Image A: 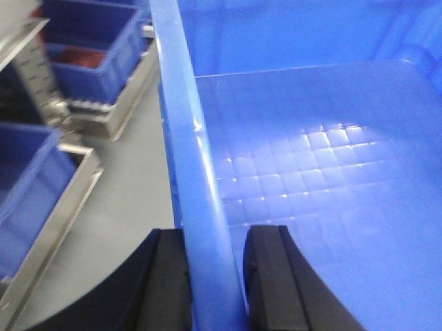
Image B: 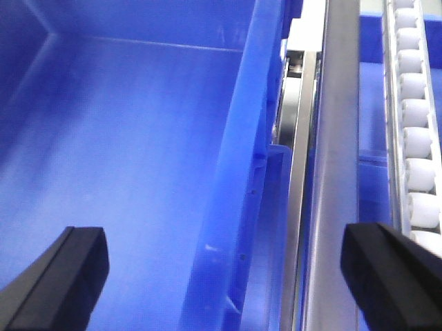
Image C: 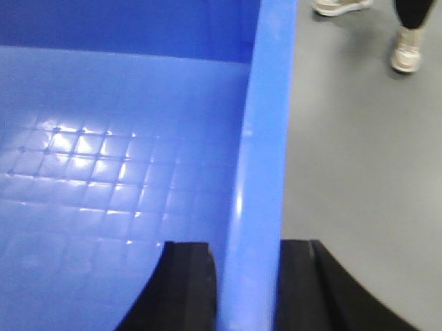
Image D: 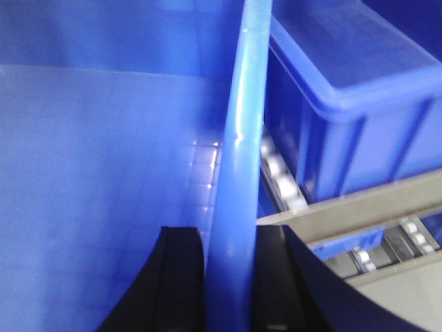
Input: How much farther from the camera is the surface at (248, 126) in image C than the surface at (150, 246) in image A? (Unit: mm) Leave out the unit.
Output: 73
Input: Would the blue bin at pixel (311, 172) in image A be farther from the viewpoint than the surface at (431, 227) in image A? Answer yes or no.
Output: Yes.
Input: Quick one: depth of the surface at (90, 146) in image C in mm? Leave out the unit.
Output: 322
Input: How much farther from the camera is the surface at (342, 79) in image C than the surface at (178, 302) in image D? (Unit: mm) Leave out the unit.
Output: 1660
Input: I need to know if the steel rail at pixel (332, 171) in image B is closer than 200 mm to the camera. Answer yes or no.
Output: No.
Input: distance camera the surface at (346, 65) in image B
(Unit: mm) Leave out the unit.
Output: 349
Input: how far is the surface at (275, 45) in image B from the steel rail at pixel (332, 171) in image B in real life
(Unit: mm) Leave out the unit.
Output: 130
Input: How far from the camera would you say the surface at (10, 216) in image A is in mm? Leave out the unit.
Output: 795
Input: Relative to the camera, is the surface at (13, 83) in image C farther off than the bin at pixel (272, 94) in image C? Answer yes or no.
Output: Yes.
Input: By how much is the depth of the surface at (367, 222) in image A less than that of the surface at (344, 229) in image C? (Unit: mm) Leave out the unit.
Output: 1030
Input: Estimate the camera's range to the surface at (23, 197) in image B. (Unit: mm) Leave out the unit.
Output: 332
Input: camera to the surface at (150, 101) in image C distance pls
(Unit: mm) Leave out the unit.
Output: 339
